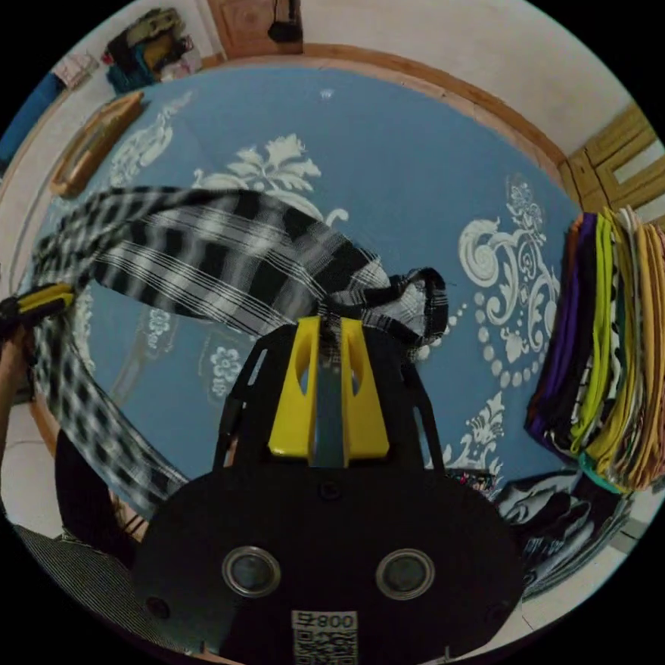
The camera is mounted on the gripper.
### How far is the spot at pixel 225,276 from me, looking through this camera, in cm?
27.3 centimetres

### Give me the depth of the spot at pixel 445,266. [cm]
28.1 centimetres

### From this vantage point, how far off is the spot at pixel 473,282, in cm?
28.1 centimetres

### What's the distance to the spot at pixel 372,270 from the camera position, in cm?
27.9 centimetres

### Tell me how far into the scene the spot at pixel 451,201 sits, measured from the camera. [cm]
28.2 centimetres

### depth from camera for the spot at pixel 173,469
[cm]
26.6 centimetres

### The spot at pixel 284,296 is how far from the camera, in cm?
27.5 centimetres

